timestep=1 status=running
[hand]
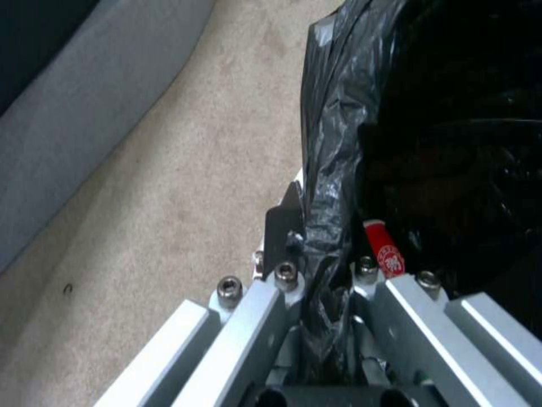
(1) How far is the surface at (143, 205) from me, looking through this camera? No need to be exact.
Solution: 55 centimetres
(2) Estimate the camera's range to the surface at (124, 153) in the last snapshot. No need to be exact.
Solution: 62 centimetres
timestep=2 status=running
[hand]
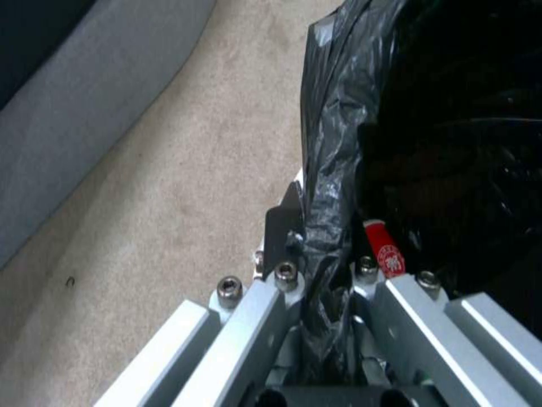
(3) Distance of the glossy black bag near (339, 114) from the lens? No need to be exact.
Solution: 11 centimetres
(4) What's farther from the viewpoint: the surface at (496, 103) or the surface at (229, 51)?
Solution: the surface at (229, 51)
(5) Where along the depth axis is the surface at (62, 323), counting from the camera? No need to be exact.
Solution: 48 centimetres
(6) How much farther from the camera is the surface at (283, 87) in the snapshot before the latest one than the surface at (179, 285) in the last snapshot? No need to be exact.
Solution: 14 centimetres
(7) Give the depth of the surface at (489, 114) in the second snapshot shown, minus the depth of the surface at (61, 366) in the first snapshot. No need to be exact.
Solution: -27 centimetres
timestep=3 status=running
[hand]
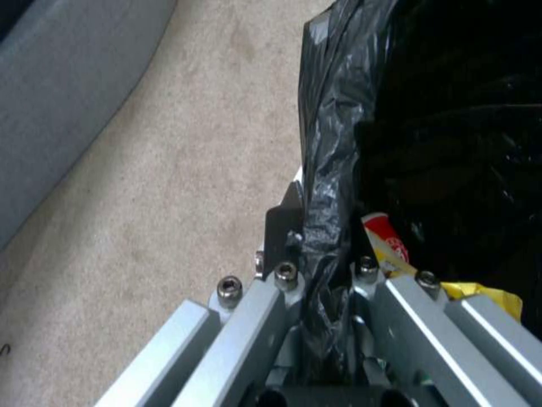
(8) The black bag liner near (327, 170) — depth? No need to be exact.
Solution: 11 centimetres
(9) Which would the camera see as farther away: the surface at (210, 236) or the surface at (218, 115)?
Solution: the surface at (218, 115)
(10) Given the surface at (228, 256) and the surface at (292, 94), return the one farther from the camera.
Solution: the surface at (292, 94)
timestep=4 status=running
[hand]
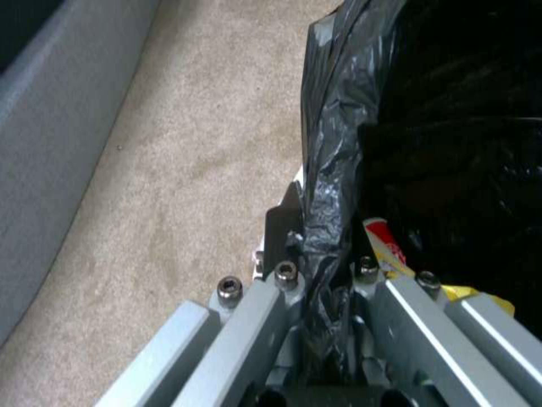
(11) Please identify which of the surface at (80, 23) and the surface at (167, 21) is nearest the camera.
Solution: the surface at (80, 23)
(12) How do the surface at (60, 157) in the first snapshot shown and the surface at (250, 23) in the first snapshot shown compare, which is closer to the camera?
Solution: the surface at (60, 157) in the first snapshot shown
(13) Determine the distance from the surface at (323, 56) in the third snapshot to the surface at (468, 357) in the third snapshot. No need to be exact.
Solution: 9 centimetres
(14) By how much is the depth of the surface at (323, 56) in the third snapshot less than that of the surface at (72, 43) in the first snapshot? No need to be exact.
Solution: 35 centimetres
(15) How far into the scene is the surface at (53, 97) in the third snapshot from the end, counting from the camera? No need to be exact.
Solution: 47 centimetres
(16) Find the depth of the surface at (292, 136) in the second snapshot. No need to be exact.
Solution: 54 centimetres
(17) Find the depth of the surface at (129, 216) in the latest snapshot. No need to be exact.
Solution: 51 centimetres
